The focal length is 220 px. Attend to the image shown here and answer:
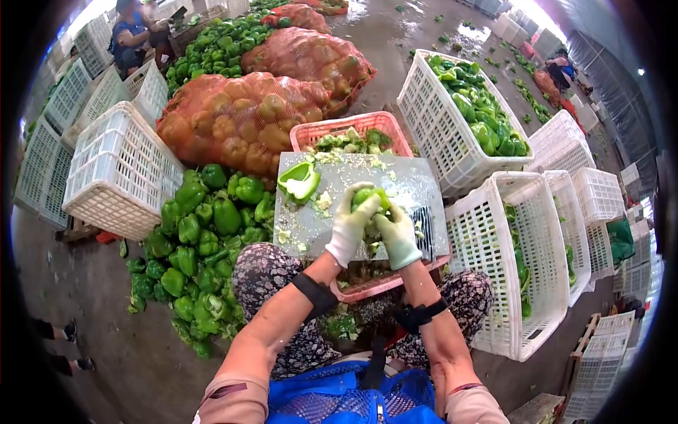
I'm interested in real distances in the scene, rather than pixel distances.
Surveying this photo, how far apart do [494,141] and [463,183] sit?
176mm

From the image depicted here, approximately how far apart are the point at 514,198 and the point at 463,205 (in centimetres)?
31.2

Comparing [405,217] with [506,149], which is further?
[506,149]

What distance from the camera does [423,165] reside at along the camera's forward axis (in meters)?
0.617

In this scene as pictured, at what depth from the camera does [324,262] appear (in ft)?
1.111

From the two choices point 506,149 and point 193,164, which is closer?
point 506,149

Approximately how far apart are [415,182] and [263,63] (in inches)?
35.33

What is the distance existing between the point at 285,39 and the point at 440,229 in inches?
42.93

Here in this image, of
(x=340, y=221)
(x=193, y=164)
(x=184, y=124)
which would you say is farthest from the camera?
(x=193, y=164)

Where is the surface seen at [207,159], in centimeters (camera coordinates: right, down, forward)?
(-49.8, -16.6, 68.3)

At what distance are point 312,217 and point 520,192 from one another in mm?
747

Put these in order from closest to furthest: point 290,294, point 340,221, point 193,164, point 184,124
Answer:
1. point 290,294
2. point 340,221
3. point 184,124
4. point 193,164

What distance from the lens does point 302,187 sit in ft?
1.665

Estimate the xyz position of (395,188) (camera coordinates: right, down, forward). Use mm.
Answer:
(148, -43, 582)

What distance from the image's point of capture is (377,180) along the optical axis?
58.9 cm

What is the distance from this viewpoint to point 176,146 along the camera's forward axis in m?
0.631

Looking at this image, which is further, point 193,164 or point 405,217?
point 193,164

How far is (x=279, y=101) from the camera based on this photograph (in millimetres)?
626

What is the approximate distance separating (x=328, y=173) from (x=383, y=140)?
28.0cm

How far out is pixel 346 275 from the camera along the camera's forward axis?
651 mm

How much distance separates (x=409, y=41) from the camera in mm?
1308

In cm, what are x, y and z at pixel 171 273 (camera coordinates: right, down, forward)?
(-55.4, 22.6, 51.9)

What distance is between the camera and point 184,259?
1.754 ft
